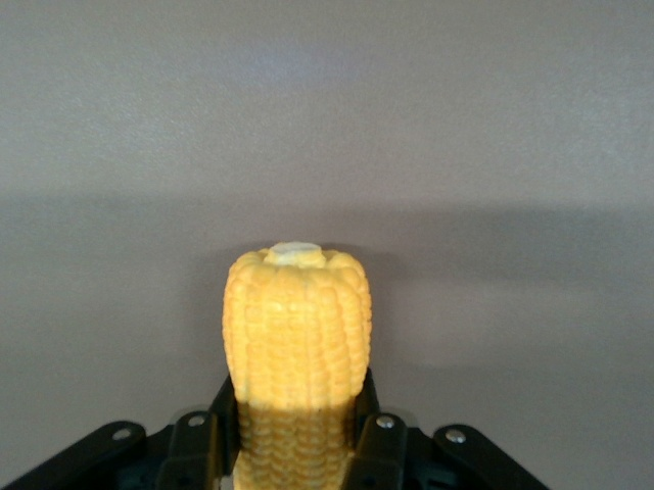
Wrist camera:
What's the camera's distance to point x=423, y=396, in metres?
I'd estimate 0.167 m.

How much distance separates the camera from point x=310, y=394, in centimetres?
The camera is 12.4 cm from point x=310, y=394.

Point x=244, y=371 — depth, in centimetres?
Point x=244, y=371 sits about 12.6 cm away.

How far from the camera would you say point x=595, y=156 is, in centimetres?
Depth: 14.6 cm.

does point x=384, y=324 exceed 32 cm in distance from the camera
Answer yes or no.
No.

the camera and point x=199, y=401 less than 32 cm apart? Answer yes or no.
Yes.

